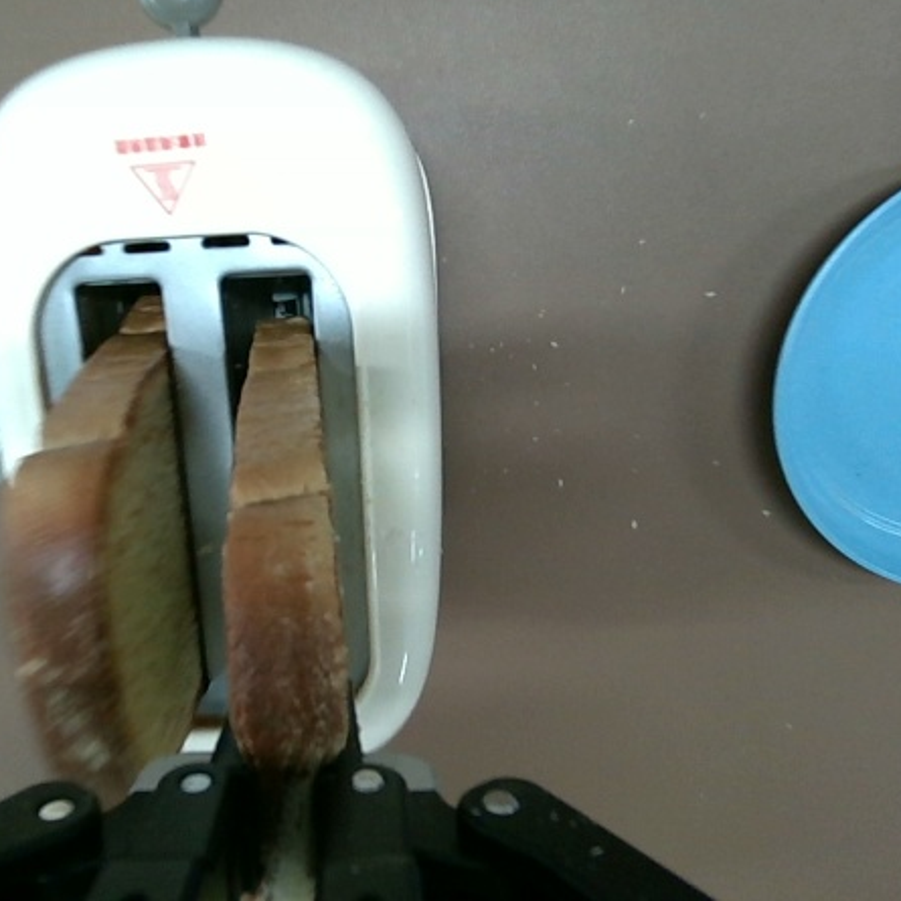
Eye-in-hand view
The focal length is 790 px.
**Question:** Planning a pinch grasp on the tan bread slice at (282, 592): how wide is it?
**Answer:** 17 millimeters

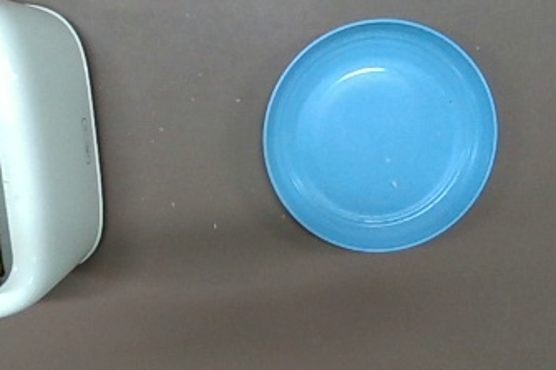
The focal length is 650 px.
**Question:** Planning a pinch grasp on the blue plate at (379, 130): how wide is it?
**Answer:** 199 millimeters

